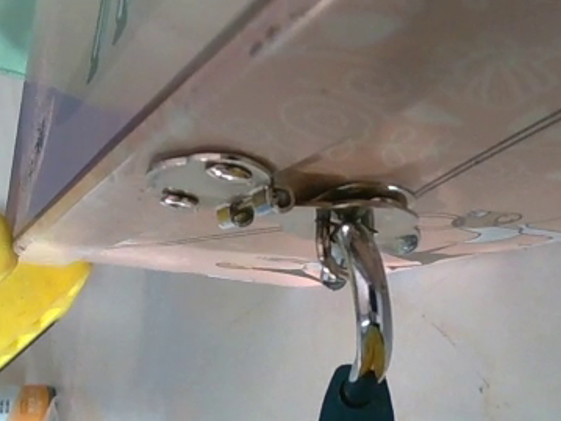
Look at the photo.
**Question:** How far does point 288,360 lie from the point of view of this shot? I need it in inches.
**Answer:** 7.8 inches

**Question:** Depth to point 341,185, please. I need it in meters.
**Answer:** 0.076 meters

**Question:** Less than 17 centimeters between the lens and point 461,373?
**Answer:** yes

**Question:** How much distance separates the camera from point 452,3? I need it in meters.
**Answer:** 0.041 meters

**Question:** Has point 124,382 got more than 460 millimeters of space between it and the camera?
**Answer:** no

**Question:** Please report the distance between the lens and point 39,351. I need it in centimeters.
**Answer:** 58.0 centimeters

